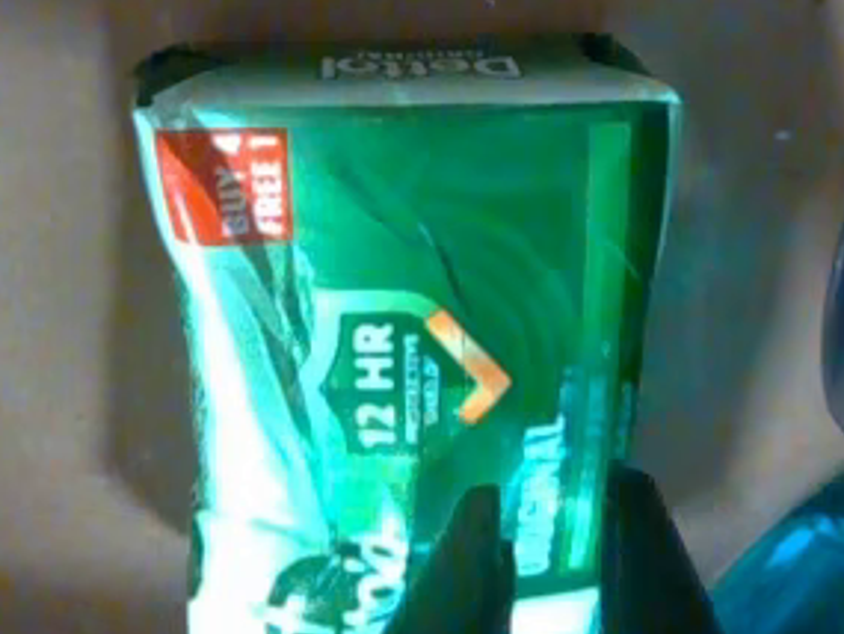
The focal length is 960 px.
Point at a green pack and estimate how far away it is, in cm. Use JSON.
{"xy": [410, 197], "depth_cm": 9.4}
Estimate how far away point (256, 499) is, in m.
0.105
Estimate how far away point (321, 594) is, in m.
0.109
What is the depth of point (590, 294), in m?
0.102
